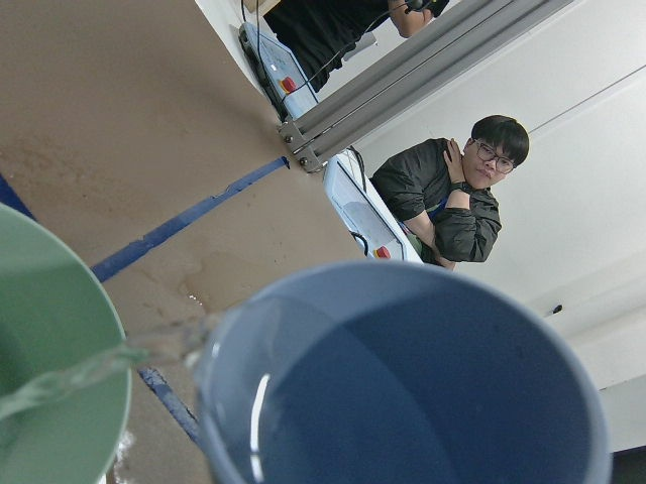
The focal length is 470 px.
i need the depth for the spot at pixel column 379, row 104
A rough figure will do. 53 cm
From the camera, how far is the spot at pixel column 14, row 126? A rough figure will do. 25 cm
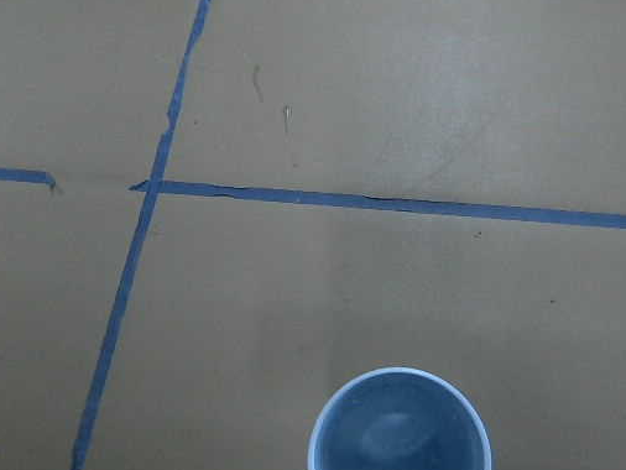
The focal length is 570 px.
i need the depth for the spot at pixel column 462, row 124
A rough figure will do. 42 cm
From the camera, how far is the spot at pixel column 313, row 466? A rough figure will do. 25 cm
